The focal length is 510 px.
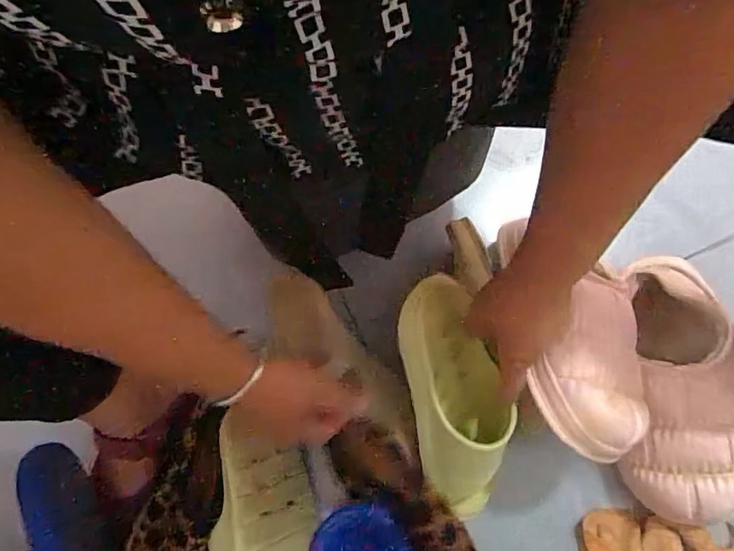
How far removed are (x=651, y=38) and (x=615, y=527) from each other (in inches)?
19.53

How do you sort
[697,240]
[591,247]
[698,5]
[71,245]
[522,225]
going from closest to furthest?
[698,5] → [71,245] → [591,247] → [522,225] → [697,240]

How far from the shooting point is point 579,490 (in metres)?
0.556

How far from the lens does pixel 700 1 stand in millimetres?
209

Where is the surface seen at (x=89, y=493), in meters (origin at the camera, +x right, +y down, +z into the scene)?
(-0.271, 0.214, 0.487)

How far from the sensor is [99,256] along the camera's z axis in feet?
0.934

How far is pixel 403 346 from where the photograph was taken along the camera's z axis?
0.441 metres

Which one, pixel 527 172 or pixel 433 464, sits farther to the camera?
pixel 527 172

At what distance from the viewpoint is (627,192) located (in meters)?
0.291

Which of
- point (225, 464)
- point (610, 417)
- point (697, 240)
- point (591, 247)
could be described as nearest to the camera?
point (591, 247)

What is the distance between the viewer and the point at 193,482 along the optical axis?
1.655 feet

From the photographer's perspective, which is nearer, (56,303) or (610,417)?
(56,303)

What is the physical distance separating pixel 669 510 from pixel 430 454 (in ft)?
0.849

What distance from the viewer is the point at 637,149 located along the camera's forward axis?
0.880 ft

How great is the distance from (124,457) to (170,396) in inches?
3.00

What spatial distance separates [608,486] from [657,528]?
6.1cm

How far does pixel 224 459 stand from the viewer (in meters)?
0.479

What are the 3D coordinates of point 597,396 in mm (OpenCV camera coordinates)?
(195, 102, 414)

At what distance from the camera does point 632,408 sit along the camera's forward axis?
1.387 feet

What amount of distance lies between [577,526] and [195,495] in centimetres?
41.6

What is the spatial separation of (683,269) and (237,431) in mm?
480

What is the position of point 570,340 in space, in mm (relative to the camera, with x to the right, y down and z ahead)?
(177, 57, 431)

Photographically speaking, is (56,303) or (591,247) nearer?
(56,303)
